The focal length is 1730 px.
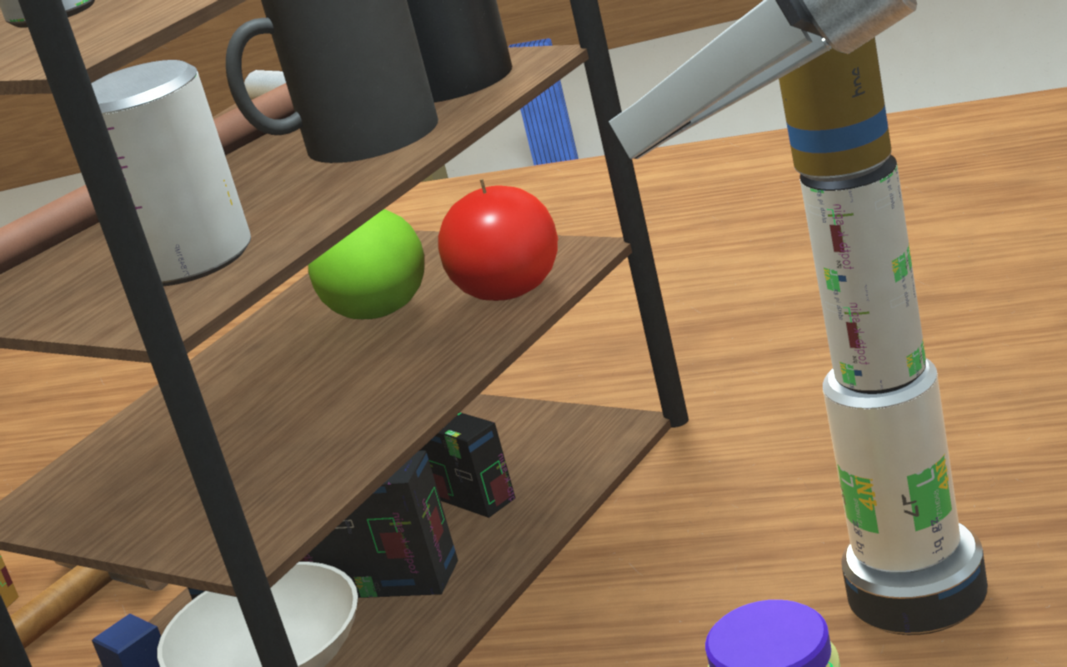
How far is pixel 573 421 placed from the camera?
53.25 inches

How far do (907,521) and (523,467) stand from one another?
0.373 m

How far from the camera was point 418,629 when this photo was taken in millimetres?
1145

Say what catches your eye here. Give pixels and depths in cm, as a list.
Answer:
- cube (128,644): 115.0 cm

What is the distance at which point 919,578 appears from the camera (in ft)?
3.362

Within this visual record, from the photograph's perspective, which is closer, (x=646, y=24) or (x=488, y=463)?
(x=488, y=463)

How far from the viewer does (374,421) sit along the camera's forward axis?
109.7 centimetres

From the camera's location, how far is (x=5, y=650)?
1.120 m

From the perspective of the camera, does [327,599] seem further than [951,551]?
Yes

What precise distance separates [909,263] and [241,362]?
499 millimetres

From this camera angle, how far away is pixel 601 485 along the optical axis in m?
1.257

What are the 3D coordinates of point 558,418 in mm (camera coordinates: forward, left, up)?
(1362, -20, -67)

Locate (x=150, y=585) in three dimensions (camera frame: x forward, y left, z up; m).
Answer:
(1.272, 0.282, -0.186)

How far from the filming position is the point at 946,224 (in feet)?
5.034

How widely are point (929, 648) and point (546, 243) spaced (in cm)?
37.4

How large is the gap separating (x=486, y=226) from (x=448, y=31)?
13.3cm

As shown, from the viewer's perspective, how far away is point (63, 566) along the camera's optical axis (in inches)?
52.82

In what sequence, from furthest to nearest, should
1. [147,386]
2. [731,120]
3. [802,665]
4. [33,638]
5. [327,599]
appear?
[731,120]
[147,386]
[33,638]
[327,599]
[802,665]
